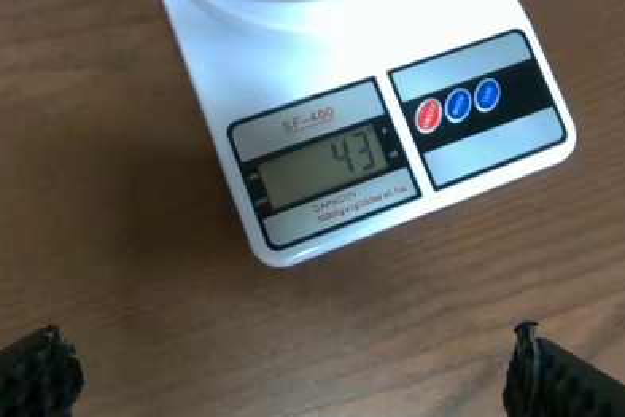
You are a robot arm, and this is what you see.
fingertip distance (the scale seen at (358, 136)) = 5.4 in.
